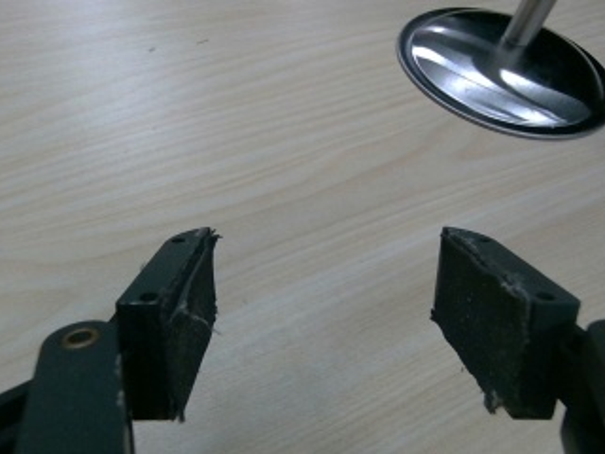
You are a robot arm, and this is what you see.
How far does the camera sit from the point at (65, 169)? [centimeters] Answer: Depth: 19.4 cm.
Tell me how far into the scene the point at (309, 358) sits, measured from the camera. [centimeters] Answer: It's roughly 15.7 cm from the lens.
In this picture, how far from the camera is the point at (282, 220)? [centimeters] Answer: Somewhere near 19.5 cm.
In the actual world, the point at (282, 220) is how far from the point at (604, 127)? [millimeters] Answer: My estimate is 239 mm.
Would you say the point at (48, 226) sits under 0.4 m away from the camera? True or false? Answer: True
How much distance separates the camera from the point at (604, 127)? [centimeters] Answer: Depth: 28.1 cm.
